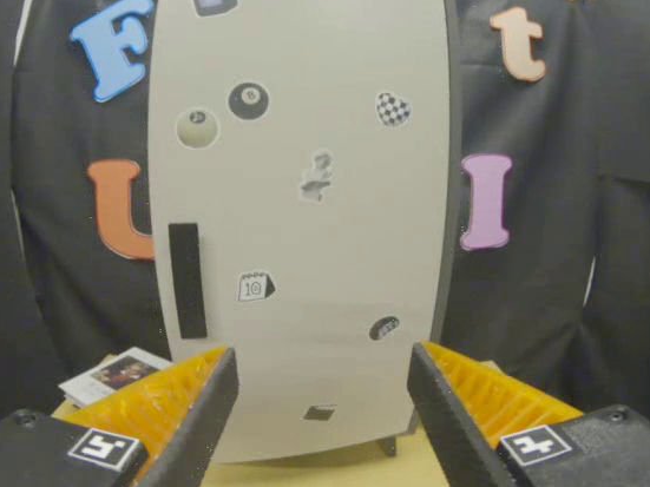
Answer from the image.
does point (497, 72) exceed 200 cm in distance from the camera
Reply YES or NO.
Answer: NO
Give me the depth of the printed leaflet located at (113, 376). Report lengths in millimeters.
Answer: Close to 733 mm.
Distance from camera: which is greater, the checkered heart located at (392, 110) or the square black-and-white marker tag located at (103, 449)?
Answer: The checkered heart lies farther out.
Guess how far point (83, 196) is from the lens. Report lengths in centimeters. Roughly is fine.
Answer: Depth: 88 cm.
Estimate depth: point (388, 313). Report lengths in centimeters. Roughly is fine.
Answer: Its depth is about 49 cm.
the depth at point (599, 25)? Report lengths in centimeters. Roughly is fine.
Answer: About 77 cm from the camera.
